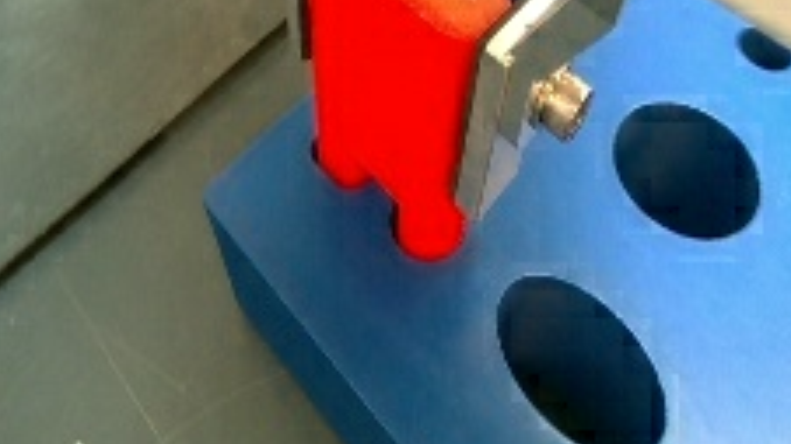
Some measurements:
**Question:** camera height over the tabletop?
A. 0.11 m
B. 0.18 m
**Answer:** B.

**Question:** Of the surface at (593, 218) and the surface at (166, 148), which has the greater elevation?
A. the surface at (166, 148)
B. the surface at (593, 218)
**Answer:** B.

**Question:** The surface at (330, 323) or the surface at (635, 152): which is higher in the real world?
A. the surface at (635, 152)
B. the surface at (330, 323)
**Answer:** B.

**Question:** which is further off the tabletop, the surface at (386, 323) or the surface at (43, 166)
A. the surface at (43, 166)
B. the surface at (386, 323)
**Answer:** B.

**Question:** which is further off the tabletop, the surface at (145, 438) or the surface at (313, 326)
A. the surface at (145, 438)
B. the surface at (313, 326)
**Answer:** B.

